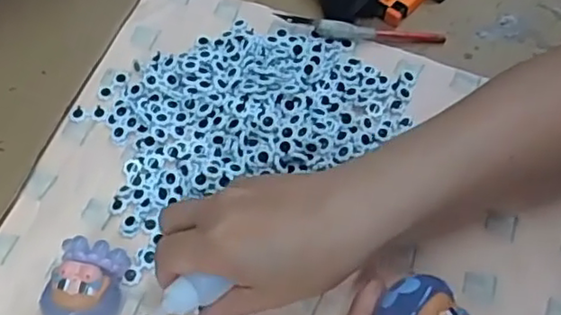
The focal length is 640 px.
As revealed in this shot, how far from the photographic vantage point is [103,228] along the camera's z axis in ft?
1.269

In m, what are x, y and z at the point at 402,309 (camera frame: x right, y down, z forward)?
(0.055, 0.068, 0.295)

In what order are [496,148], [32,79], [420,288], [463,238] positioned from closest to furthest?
[420,288]
[496,148]
[463,238]
[32,79]

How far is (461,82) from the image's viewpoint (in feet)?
1.438

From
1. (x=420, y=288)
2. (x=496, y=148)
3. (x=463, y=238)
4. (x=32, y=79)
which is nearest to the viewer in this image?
(x=420, y=288)

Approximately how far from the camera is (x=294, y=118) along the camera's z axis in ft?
1.352

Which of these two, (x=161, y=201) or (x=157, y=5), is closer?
(x=161, y=201)

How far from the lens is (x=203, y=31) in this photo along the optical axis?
0.465m

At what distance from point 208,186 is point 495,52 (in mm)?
223

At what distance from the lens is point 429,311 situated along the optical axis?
29.4 centimetres

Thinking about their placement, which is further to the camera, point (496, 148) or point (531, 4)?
point (531, 4)

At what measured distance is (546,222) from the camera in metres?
0.392

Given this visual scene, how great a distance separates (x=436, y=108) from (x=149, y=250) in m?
0.206

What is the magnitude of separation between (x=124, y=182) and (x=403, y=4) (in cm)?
23.2

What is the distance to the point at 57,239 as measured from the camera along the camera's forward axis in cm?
38.2

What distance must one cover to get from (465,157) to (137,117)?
20.9 centimetres

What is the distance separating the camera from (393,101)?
427 millimetres

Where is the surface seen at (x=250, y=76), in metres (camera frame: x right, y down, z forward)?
(-0.020, -0.053, 0.419)

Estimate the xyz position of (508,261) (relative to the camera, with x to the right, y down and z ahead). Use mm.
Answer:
(130, 59, 378)

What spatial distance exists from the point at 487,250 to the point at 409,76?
0.126 meters

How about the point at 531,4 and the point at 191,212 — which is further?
the point at 531,4

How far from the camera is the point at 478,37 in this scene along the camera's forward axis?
45.7 centimetres

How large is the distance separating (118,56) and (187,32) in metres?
0.053
